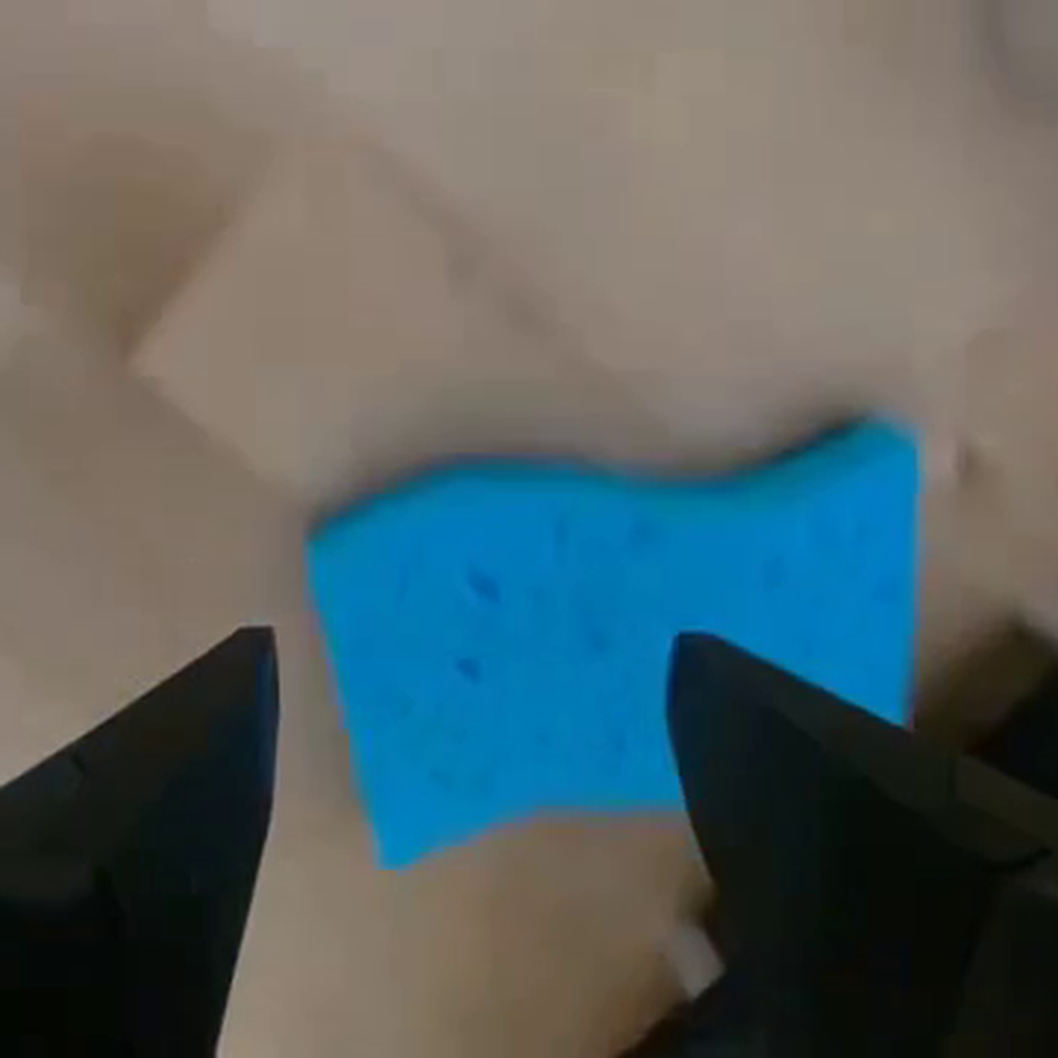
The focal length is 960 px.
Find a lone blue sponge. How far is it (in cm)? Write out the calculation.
Location: (618, 662)
Opposite edges: (334, 684), (915, 560)
Apparent size = √((915 - 334)² + (684 - 560)²) = 594 px
True size ≈ 9.5 cm
Distance from the camera = focal length × true size / apparent size = 960 × 9.5 / 594 = 15.4 cm
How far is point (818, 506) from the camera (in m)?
0.148
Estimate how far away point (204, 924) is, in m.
0.078
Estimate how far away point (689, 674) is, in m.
0.104
